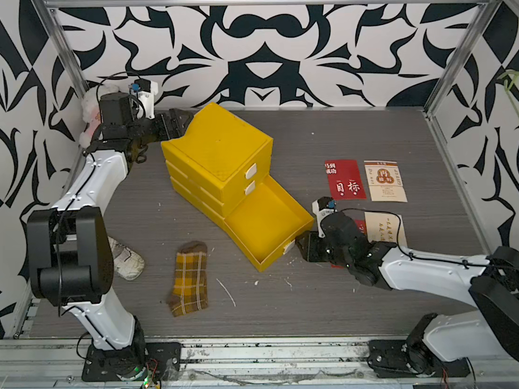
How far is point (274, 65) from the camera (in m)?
1.136
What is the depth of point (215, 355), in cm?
76.8
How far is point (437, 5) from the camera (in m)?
0.985
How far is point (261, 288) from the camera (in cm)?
85.7
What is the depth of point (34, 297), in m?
0.478
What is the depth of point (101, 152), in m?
0.648
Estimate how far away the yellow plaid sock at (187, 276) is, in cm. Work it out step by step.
Opposite edges: (186, 241), (188, 312)
True size ≈ 16.9 cm
Size in the image = √((188 − 186)² + (312 − 241)²) = 71 px
Focal length ≈ 360 px
Depth = focal length × true size ÷ size in the image = 360 × 16.9 ÷ 71 = 85.7 cm
